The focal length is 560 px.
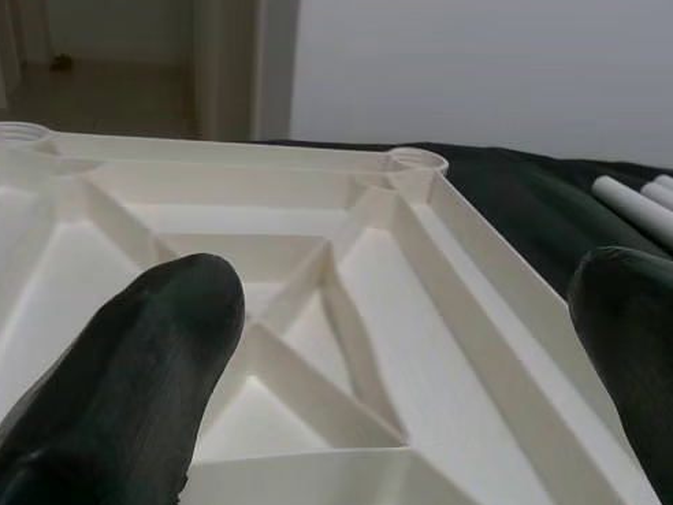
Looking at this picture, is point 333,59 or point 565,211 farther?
point 333,59

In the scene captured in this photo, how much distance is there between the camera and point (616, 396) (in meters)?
0.08

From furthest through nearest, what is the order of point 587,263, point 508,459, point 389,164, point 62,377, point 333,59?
1. point 333,59
2. point 389,164
3. point 508,459
4. point 587,263
5. point 62,377

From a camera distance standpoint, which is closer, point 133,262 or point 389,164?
point 133,262

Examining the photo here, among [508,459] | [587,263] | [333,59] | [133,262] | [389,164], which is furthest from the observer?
[333,59]

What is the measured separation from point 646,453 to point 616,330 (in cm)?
1.8

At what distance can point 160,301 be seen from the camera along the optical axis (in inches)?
2.99

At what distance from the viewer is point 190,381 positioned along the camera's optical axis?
0.261 ft

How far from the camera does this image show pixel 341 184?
1.313 feet

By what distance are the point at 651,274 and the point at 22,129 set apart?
37.9cm

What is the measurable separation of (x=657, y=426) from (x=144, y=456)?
6.6cm

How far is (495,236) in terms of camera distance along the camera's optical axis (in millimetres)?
324

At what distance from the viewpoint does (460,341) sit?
0.946ft

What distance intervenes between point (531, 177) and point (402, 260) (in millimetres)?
219

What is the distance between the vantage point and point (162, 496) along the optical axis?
7.1 cm

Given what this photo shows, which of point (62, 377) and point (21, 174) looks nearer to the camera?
point (62, 377)

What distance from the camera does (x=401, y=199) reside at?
392 millimetres

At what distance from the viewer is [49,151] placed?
0.34 metres

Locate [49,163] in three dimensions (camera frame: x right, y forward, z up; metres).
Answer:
(-0.166, 0.329, 0.052)

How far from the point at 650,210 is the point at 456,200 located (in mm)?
211

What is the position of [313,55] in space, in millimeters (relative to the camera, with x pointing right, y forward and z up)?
(-24, 618, 218)

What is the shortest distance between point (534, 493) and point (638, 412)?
15.3 centimetres

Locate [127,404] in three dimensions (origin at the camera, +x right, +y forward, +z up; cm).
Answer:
(-2.3, 6.3, -1.7)
